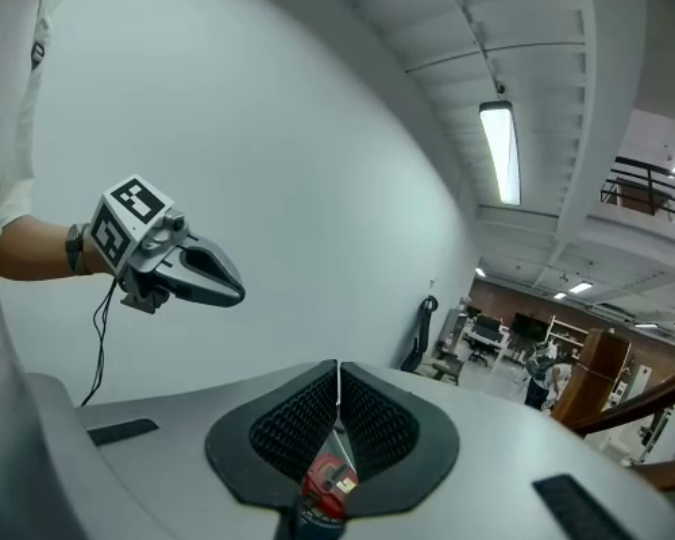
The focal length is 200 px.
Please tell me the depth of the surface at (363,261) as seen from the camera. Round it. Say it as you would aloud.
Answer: one hundred twenty-two centimetres
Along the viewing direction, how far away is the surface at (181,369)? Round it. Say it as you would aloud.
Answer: seventy centimetres
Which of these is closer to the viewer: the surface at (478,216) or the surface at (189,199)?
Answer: the surface at (189,199)
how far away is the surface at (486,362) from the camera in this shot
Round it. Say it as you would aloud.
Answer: four hundred fifty-one centimetres
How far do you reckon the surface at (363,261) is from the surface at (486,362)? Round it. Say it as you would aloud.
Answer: five hundred sixty-four centimetres
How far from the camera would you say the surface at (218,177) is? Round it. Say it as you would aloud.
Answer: sixty-two centimetres
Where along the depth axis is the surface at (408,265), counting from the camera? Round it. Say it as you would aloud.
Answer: one hundred fifty-eight centimetres
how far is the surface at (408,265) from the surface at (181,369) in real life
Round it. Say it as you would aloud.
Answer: one hundred fifty-eight centimetres
